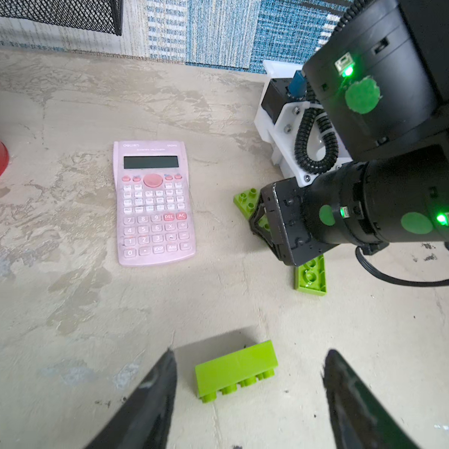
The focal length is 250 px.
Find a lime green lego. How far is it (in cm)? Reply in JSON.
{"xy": [247, 365], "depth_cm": 19.4}
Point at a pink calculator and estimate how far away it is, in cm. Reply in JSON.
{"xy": [155, 225], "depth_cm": 26.1}
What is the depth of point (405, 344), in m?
0.266
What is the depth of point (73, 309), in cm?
21.6
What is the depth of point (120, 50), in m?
0.452
